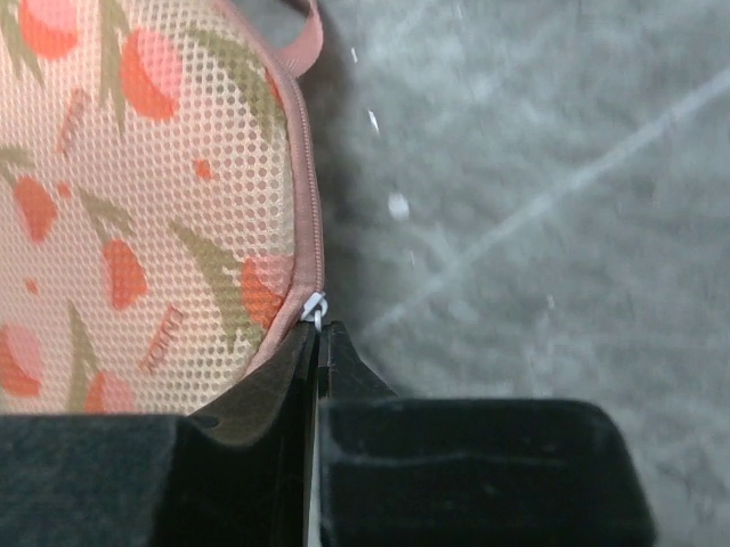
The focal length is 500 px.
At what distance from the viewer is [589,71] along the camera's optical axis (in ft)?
0.474

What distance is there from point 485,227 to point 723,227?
61 millimetres

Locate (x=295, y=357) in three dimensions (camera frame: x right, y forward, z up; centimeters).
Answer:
(-1.5, 10.7, -1.8)

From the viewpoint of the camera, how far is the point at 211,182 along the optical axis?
0.134m

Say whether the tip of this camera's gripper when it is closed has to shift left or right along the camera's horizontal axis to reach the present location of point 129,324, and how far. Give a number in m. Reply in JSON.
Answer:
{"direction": "left", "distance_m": 0.058}

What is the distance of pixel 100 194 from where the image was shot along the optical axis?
0.147 m

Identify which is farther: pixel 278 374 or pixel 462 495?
pixel 278 374

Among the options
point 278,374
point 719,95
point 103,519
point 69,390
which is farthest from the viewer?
point 69,390

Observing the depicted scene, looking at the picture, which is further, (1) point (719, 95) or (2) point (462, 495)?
(1) point (719, 95)

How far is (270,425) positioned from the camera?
0.069m

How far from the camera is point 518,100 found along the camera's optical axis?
15.1 centimetres

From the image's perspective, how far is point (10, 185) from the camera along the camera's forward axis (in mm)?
160

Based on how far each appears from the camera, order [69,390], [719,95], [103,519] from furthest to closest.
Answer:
1. [69,390]
2. [719,95]
3. [103,519]

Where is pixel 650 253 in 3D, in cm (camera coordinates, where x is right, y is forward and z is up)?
(7.8, 13.9, 0.6)

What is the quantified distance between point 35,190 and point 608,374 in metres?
0.186

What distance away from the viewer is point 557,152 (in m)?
0.147

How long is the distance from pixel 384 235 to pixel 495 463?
134mm

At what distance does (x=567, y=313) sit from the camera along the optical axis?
0.146 meters

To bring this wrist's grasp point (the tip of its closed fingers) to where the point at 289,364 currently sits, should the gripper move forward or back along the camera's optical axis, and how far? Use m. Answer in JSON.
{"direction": "back", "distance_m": 0.046}

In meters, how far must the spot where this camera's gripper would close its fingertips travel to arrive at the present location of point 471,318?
0.046

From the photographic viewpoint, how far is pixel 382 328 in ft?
0.537

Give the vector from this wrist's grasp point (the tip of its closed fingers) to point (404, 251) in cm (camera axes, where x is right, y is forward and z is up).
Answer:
(2.6, 1.3, 2.5)

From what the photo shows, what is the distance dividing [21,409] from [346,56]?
0.164 m

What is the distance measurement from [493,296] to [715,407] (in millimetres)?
63

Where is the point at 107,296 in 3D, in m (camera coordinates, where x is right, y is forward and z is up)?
(-0.080, 0.149, -0.007)

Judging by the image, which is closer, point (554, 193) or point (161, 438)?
point (161, 438)
